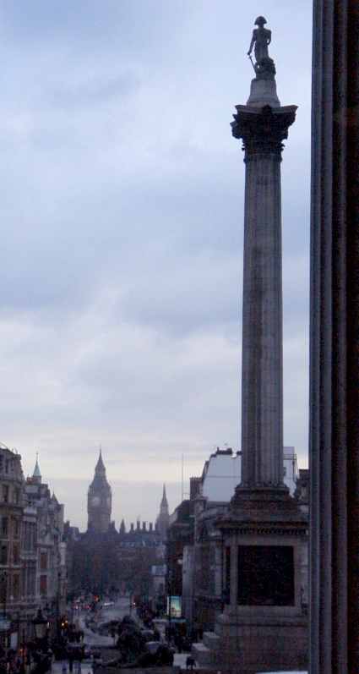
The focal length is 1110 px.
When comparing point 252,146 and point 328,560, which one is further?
point 252,146

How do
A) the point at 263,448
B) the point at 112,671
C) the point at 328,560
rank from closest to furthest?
the point at 328,560, the point at 112,671, the point at 263,448

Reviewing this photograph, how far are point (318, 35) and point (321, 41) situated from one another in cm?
22

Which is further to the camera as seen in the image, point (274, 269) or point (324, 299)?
point (274, 269)

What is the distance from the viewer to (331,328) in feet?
38.5

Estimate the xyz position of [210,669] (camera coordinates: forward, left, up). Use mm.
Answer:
(45625, -1288, -13678)

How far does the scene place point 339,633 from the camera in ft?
35.8

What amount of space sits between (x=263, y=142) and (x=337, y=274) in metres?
40.3

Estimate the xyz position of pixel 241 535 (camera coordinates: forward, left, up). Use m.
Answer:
(45.84, -2.55, -8.22)

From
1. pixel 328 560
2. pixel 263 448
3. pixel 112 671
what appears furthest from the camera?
pixel 263 448

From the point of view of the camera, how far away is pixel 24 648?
7219 cm

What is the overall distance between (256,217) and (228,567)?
50.9 feet

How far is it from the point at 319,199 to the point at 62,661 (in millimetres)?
57257

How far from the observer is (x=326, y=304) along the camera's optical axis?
11.9 m

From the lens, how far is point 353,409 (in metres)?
11.4

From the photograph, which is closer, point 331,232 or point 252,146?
point 331,232

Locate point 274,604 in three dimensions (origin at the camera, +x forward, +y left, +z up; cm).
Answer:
(4544, -388, -1095)

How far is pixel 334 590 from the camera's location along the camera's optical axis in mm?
11086

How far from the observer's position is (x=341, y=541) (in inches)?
435

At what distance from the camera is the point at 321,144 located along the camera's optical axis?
12461 millimetres

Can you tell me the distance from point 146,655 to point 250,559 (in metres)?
6.11

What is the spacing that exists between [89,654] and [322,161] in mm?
64579

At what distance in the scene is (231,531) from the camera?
4588 cm
